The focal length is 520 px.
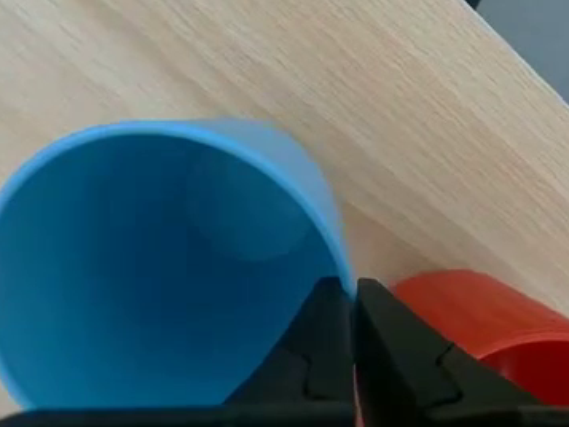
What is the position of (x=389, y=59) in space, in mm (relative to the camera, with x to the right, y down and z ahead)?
(42, -61, 204)

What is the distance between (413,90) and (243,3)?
0.075m

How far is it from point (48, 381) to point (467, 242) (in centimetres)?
16.3

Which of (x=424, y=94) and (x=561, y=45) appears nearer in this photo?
(x=424, y=94)

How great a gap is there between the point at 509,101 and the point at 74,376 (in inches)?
7.21

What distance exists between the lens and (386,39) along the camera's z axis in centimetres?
20.3

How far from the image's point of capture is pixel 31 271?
0.383 ft

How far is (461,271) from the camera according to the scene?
20.7 cm

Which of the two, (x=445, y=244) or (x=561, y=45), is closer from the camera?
(x=445, y=244)

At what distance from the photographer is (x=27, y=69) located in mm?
207

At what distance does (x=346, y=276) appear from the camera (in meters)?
0.097

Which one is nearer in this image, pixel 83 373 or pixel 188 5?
pixel 83 373

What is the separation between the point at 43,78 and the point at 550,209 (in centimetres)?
21.3

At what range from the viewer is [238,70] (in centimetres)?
20.5

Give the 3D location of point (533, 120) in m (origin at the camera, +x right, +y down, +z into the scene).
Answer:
(0.102, -0.038, 0.206)

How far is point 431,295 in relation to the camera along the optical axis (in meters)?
0.180

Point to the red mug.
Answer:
[523, 343]

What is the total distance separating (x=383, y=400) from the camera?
79mm
